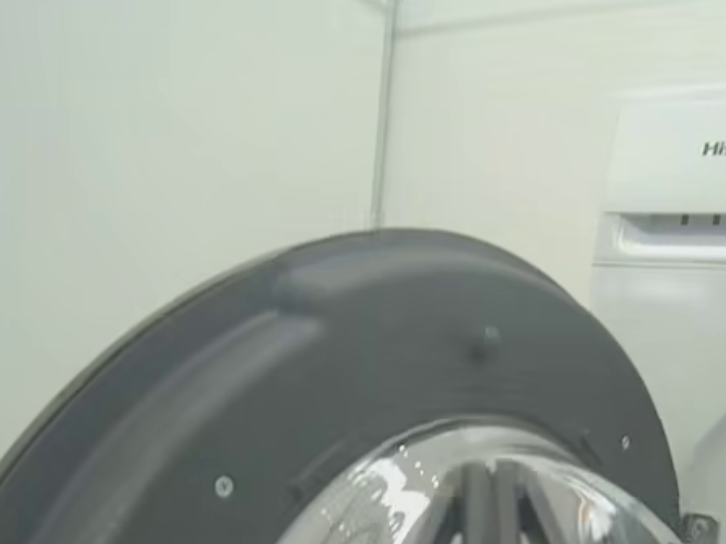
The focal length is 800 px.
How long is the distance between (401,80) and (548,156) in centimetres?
28.6

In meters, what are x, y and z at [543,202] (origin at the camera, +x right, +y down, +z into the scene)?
(0.246, -0.094, 1.076)

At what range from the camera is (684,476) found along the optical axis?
524 mm

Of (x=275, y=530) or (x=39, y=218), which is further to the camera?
(x=39, y=218)

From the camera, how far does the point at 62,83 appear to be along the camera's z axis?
94.8cm

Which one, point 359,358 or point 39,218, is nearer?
point 359,358

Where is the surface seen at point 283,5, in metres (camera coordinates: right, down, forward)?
(-0.102, -0.355, 1.136)

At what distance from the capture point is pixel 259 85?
3.678 feet

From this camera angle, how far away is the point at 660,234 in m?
0.53

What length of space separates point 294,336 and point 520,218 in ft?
2.79

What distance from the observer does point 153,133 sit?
1025 millimetres

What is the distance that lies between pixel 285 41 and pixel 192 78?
0.507 ft

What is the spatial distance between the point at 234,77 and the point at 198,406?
34.69 inches

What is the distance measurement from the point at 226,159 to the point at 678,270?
71.0cm

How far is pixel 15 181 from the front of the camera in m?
0.93

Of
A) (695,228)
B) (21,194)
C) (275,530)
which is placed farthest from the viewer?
(21,194)

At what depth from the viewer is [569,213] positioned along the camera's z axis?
3.457ft

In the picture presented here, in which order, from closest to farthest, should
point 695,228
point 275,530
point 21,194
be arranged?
1. point 275,530
2. point 695,228
3. point 21,194

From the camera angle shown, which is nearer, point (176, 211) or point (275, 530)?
point (275, 530)

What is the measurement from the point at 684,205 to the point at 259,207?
0.72m

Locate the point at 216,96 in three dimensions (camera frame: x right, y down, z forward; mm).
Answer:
(-182, -219, 1078)

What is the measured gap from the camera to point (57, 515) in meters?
0.25

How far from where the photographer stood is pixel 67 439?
0.26m
